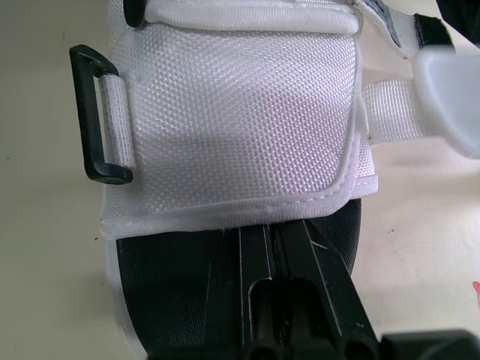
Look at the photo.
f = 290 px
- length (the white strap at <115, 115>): 2.4cm
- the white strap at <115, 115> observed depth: 7.5cm
